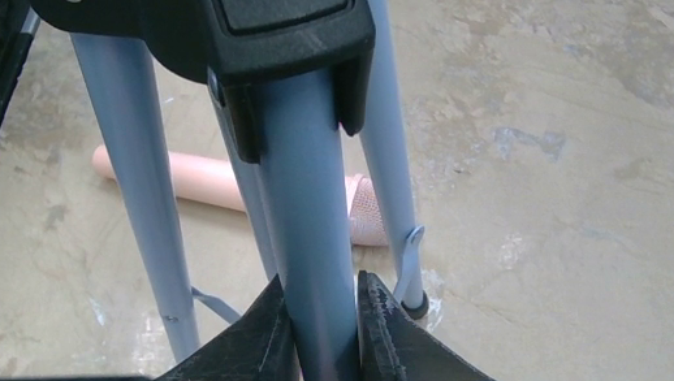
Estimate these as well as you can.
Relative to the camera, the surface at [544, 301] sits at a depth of 14.7 in.
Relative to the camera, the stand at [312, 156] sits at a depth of 3.5 in.
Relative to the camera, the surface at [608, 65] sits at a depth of 19.5 in.
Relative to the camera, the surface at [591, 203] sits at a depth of 16.4 in.
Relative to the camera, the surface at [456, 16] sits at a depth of 21.1 in.
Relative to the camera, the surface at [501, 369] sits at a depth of 13.7 in.
